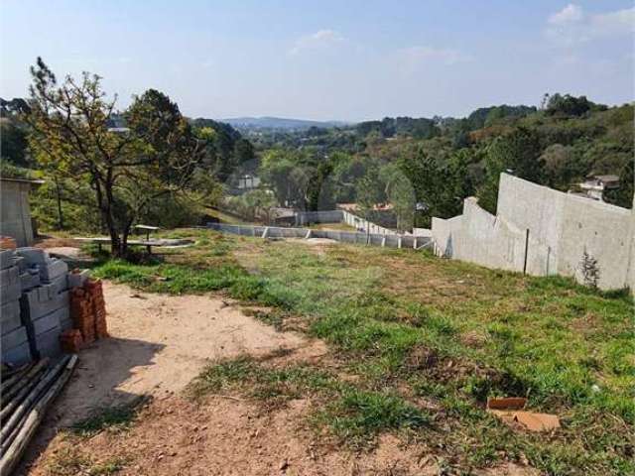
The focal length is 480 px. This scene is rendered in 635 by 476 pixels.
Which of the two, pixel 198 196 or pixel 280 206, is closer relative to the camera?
pixel 198 196

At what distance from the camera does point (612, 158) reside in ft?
91.6

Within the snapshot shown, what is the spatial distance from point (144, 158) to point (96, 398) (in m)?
6.39

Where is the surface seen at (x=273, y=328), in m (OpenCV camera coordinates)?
(-0.42, 0.87, 4.58)

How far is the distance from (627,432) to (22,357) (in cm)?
411

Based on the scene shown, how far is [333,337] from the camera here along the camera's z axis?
4219 millimetres

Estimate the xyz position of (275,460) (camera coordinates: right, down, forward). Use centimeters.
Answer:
(-23, 120, 259)

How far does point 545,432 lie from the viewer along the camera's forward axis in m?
2.81

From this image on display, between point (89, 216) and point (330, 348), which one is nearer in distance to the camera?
point (330, 348)

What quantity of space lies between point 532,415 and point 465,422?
450mm

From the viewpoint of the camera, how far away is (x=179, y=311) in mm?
5188

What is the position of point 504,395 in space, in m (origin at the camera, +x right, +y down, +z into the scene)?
(1.26, 1.06, 3.24)

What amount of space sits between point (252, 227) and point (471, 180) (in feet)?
41.0

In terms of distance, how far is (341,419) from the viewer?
9.52 ft

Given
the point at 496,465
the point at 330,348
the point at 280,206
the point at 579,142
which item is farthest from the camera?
the point at 579,142

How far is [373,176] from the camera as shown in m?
25.4

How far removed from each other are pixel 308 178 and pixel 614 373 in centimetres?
2457

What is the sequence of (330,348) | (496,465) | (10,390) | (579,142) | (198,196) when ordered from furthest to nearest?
(579,142)
(198,196)
(330,348)
(10,390)
(496,465)

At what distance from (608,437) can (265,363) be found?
234 centimetres

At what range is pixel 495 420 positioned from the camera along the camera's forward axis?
2.92 m

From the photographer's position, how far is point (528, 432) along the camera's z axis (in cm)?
283

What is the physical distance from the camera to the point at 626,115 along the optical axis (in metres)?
36.1
